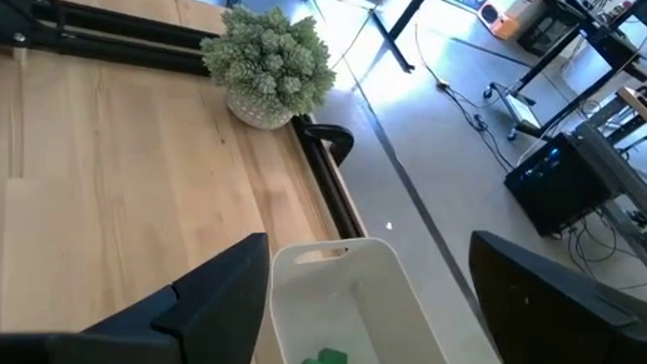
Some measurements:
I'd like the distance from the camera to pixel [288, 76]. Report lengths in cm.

About 47.3 cm.

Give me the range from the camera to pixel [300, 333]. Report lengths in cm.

Its depth is about 39.0 cm.

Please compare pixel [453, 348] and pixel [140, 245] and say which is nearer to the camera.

Pixel [140, 245], by the look of it.

